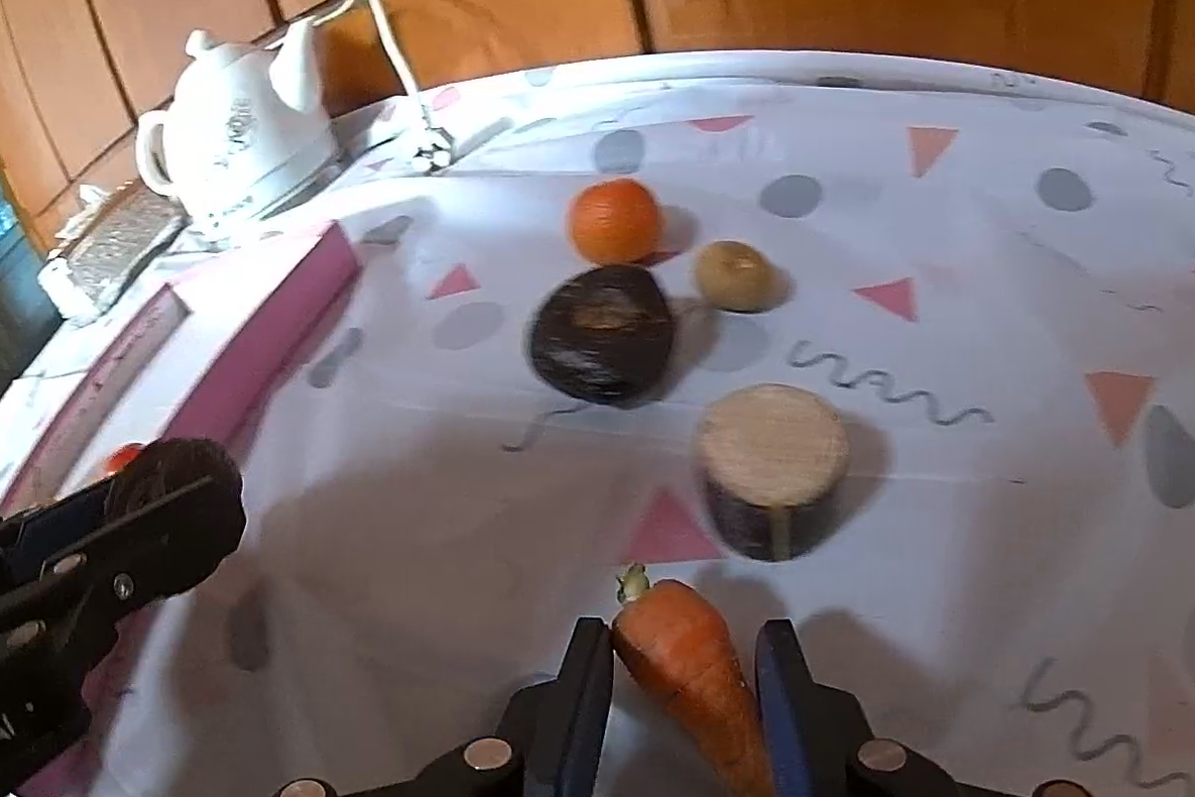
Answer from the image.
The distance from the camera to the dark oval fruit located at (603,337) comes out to 19 centimetres.
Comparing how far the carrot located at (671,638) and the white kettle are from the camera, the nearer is the carrot.
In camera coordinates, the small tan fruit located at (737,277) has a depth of 21 centimetres.
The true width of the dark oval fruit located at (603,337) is 5 centimetres.
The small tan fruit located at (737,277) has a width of 3 centimetres.
